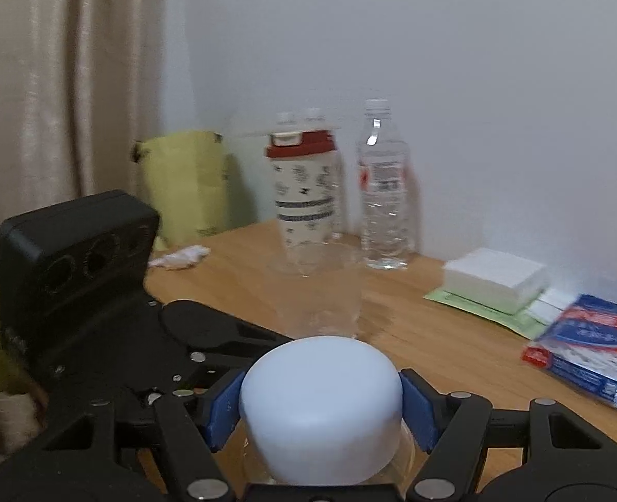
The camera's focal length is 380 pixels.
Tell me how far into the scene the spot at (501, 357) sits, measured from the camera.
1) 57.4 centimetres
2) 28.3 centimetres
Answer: 2
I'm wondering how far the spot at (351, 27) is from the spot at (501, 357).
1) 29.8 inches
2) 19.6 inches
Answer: 2
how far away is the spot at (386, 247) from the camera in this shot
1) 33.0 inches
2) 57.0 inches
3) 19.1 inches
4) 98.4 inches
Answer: 3
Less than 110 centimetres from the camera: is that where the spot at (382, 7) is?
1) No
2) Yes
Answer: 2
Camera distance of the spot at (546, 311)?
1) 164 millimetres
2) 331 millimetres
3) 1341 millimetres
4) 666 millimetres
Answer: 2
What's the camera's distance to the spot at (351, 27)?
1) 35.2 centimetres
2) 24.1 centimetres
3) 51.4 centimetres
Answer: 3
